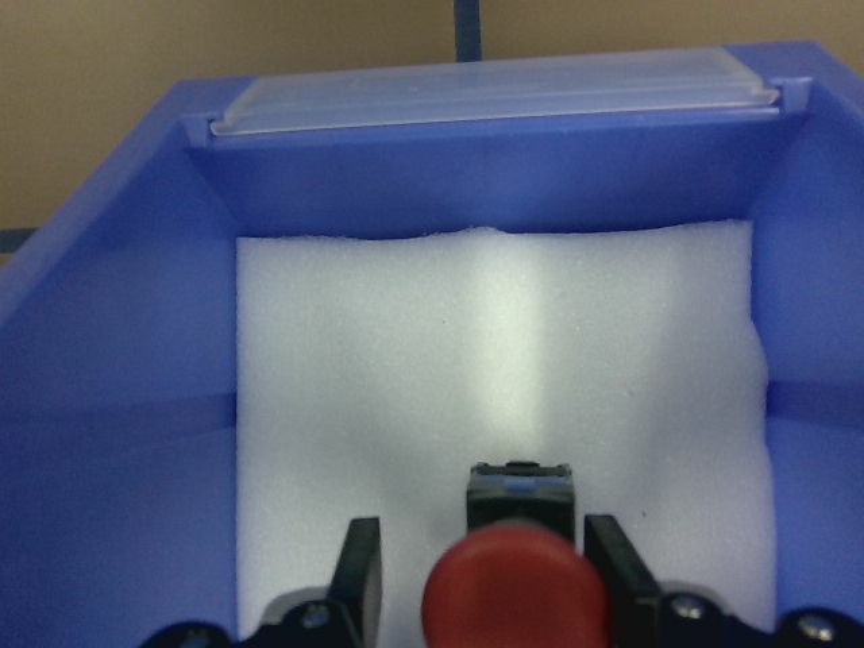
Compute the distance between the fingertips and the blue bin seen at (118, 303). (in centimeters) Round it. Tell me briefly. Answer: Around 11 centimeters, I'd say.
